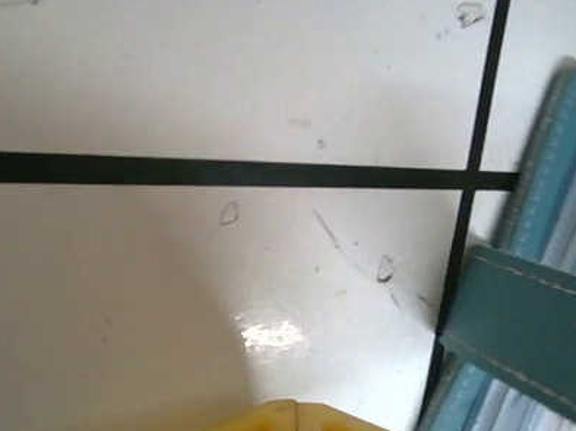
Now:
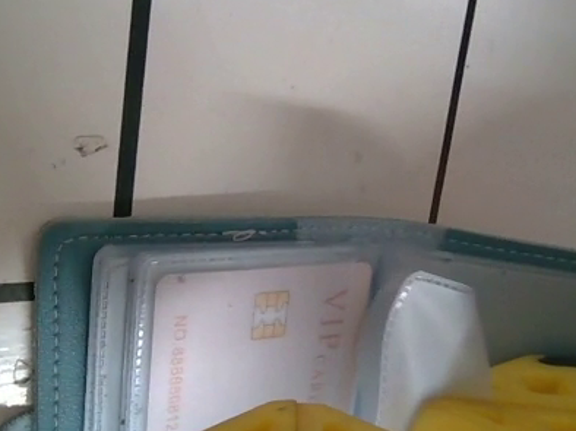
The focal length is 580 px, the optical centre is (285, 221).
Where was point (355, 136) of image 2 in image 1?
out of view
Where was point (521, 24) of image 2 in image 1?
out of view
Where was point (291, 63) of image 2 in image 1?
out of view
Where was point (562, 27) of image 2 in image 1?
out of view
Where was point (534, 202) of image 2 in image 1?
out of view
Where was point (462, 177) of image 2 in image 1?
out of view
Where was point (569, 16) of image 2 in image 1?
out of view
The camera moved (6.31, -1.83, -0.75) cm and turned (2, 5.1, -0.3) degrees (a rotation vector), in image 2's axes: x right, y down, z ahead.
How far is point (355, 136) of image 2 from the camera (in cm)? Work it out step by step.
In image 1: out of view, so can't triangulate
Depth by eye ≈ 15.5 cm
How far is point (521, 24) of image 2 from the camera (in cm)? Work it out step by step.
In image 1: out of view, so can't triangulate
Depth by eye ≈ 18.5 cm
